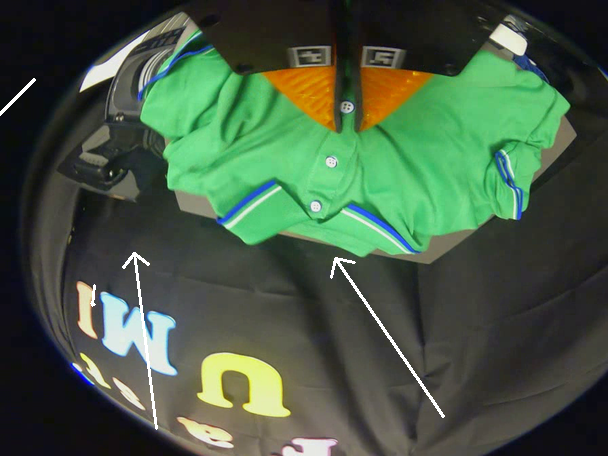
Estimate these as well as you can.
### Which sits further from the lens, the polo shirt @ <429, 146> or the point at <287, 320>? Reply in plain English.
Given the point at <287, 320> and the polo shirt @ <429, 146>, the farther one from the lens is the point at <287, 320>.

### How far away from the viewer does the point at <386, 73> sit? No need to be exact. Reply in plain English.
The camera sees the point at <386, 73> at a depth of 7 cm.

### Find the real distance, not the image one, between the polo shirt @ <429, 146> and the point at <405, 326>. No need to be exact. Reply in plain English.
The actual distance between the polo shirt @ <429, 146> and the point at <405, 326> is close to 74 cm.

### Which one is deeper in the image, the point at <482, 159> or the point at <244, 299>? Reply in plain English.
Depth comparison of the point at <244, 299> and the point at <482, 159>: the farther is the point at <244, 299>.

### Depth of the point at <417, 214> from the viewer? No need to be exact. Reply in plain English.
The point at <417, 214> is at a depth of 18 cm.

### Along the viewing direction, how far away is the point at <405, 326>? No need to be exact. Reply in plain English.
Along the camera's viewing axis, the point at <405, 326> is 65 cm out.

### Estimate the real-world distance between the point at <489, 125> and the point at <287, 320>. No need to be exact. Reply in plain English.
Going straight from the point at <489, 125> to the point at <287, 320> covers 78 cm.

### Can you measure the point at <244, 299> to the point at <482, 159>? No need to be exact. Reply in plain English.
Measured point to point, the point at <244, 299> and the point at <482, 159> are 78 cm apart.

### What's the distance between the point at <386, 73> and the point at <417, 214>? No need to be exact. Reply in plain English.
The point at <386, 73> and the point at <417, 214> are 14 cm apart.

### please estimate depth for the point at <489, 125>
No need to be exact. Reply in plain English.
The depth of the point at <489, 125> is 11 cm.

